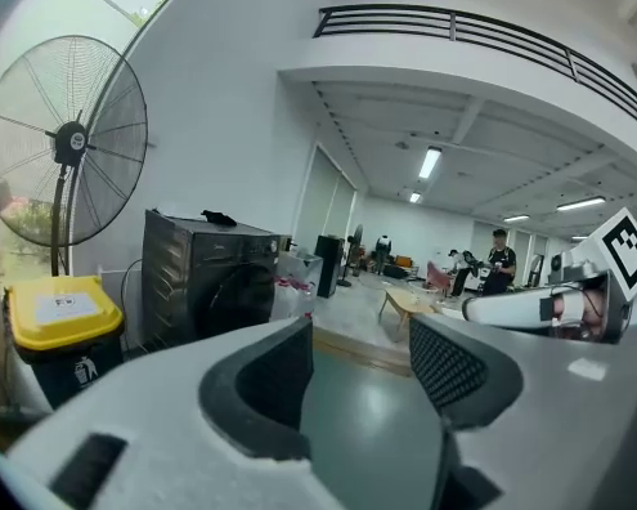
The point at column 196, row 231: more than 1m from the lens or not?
No.
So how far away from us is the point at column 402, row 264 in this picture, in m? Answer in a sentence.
Looking through the camera, the point at column 402, row 264 is about 5.920m away.
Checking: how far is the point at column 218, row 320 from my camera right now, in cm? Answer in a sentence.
From where the picture was taken, the point at column 218, row 320 is about 88.8cm away.
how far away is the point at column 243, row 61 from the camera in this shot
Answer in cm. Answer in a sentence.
From where the picture was taken, the point at column 243, row 61 is about 116.1cm away.
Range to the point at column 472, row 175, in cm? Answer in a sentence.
The camera is separated from the point at column 472, row 175 by 289.3cm.
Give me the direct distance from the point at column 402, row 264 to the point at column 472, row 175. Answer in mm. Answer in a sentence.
Going straight from the point at column 402, row 264 to the point at column 472, row 175 covers 3589mm.
